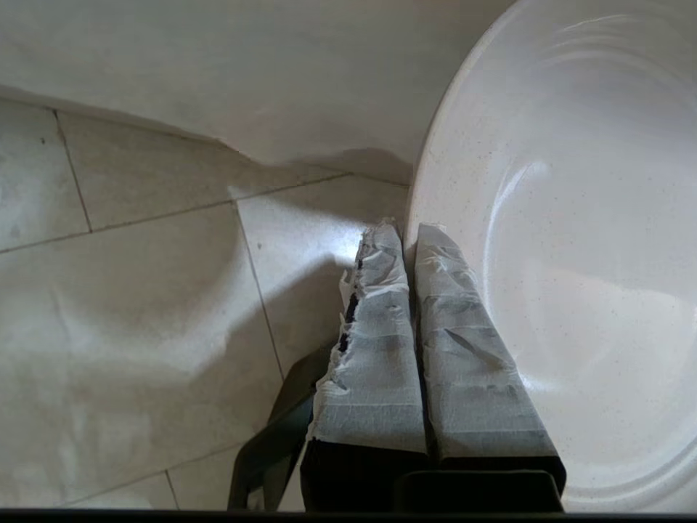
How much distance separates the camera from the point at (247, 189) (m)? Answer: Approximately 0.667 m.
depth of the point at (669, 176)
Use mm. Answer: 169 mm or so.
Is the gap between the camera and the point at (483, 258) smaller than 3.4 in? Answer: No.
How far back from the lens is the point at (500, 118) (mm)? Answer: Roughly 145 mm.
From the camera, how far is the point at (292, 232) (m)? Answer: I'd estimate 0.686 m.
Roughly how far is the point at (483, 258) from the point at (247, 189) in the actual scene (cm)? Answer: Best guess: 55.6 cm.
